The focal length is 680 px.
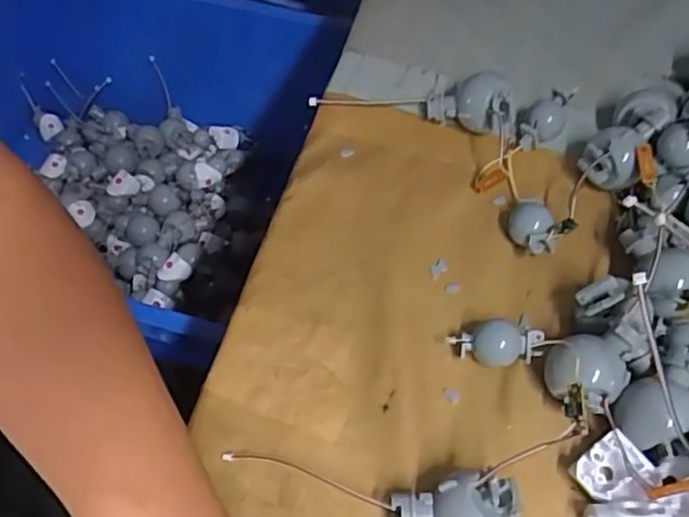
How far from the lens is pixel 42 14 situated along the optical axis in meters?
0.886

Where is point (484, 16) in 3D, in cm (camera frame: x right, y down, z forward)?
(11.5, -19.9, 57.3)

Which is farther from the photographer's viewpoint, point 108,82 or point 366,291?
point 108,82

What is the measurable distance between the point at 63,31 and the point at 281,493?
2.589 ft

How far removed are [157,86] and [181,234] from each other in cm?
23.0

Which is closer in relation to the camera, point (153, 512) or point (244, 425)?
point (153, 512)

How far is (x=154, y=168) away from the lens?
32.23 inches

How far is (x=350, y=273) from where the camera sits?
381 millimetres

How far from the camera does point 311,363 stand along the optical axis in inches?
13.55

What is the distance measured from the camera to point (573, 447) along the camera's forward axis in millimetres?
330

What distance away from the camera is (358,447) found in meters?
0.318

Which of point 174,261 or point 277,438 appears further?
point 174,261

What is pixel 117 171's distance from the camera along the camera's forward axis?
2.578 ft

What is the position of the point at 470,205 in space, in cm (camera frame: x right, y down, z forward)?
(7.7, -3.2, 42.3)

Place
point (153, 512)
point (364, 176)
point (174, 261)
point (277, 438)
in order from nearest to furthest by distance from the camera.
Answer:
1. point (153, 512)
2. point (277, 438)
3. point (364, 176)
4. point (174, 261)

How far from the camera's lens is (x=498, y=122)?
0.449 metres

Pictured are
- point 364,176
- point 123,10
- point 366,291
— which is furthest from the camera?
point 123,10

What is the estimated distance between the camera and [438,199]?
420 millimetres

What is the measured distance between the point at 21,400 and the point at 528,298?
0.879 ft

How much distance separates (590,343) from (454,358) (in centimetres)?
6.7

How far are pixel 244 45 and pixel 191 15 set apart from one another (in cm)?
7.1

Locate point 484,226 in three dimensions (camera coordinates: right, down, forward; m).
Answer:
(0.085, -0.019, 0.415)

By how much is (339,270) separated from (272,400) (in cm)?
8.8
